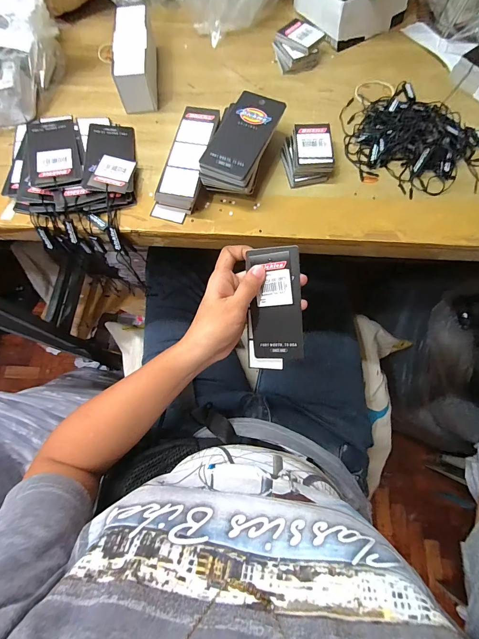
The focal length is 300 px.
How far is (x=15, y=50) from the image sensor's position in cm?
34.5

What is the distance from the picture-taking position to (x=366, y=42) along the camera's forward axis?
1.326 ft

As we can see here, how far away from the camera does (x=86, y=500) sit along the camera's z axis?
272 millimetres

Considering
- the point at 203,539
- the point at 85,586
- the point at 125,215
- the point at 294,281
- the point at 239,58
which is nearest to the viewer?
the point at 85,586

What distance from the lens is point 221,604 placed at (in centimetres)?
17.5

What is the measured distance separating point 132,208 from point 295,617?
359mm

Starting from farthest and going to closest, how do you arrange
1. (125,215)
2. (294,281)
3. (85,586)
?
(125,215), (294,281), (85,586)

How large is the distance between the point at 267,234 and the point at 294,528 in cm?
25.6

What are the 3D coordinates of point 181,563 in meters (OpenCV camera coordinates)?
(-0.037, 0.154, 0.190)

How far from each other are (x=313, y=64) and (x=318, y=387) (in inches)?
17.11

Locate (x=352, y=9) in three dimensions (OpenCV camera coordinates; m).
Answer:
(0.135, -0.371, 0.369)

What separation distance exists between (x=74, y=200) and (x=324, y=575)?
14.86 inches

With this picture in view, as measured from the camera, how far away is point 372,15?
1.266 feet

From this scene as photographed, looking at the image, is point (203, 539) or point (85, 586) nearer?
point (85, 586)

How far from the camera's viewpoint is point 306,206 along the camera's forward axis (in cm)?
32.3

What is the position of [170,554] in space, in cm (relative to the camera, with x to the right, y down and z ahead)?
(-4.4, 15.0, 19.2)

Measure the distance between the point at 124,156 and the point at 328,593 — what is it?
1.377ft

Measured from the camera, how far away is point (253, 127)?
1.028ft

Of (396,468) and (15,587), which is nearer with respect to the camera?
(15,587)

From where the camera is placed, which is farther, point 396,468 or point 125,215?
point 396,468

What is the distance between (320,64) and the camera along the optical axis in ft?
1.302

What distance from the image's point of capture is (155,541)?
196 millimetres

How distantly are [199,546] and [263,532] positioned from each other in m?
0.045
